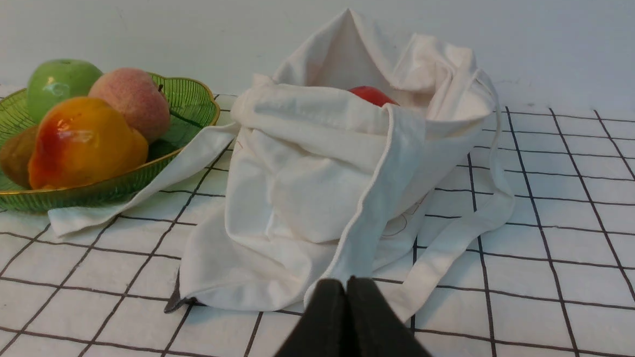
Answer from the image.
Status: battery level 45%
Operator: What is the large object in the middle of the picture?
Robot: It is a white cloth bag.
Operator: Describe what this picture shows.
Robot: A white cloth bag with something red inside sits on a white surface with a dark grid pattern, next to a green basket of fruit, with dark gripper fingers at the bottom edge.
Operator: Which is the far one, the spot at (538, 309) or the spot at (576, 185)? Tell me briefly.
Robot: My answer is the spot at (576, 185).
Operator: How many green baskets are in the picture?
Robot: There is one green basket.
Operator: I'm wondering how far the spot at (386, 151) is from the spot at (473, 356). Tell me briefly.
Robot: Straight line: 13.6 cm.
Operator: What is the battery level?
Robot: The battery level is 45%.
Operator: quick check: the spot at (386, 151) or the bag seen at (319, 189) closer to cam? Tell me briefly.
Robot: That's the spot at (386, 151).
